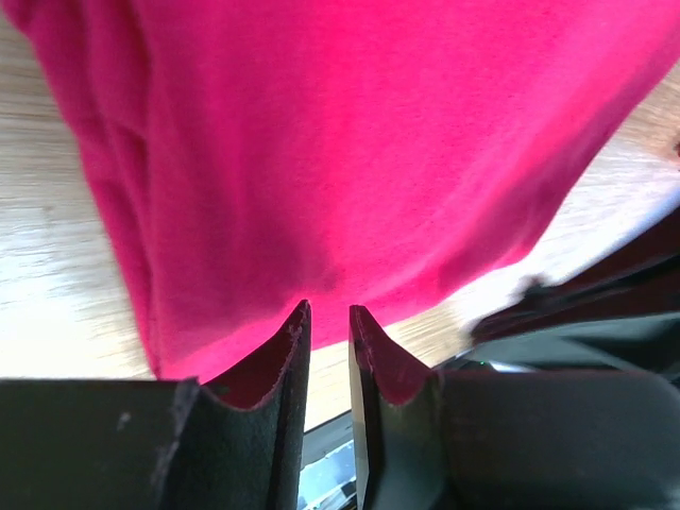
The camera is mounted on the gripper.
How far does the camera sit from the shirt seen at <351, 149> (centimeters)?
Approximately 11cm.
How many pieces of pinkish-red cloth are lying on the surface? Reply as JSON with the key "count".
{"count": 1}
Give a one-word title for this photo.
Fabric
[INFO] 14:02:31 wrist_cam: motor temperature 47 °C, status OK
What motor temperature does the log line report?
47 °C
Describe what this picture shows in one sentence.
A bright pinkish-red piece of fabric lies on a light wood-grain surface, with dark gripper fingers in the foreground.
